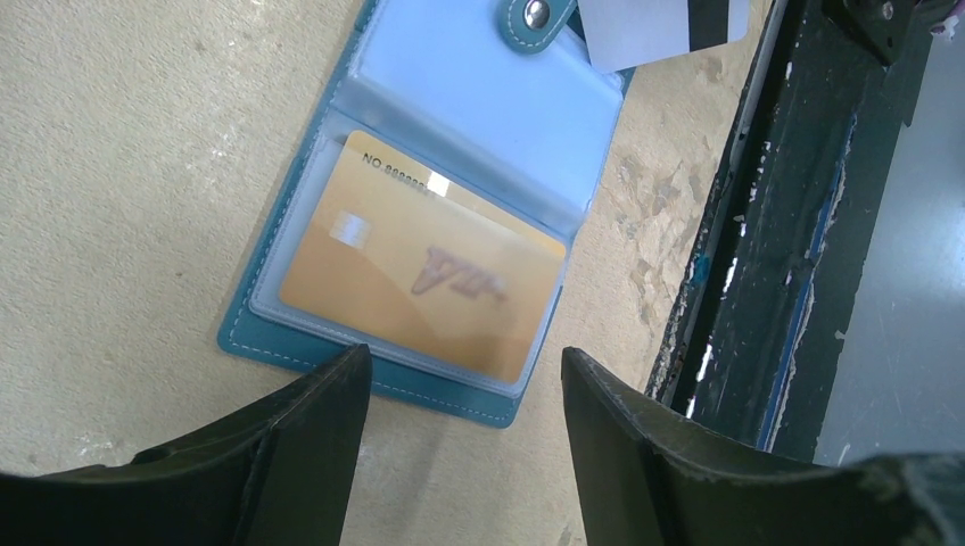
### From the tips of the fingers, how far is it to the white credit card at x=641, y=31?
The white credit card at x=641, y=31 is 12.9 cm away.

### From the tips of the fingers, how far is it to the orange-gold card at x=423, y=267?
The orange-gold card at x=423, y=267 is 3.0 cm away.

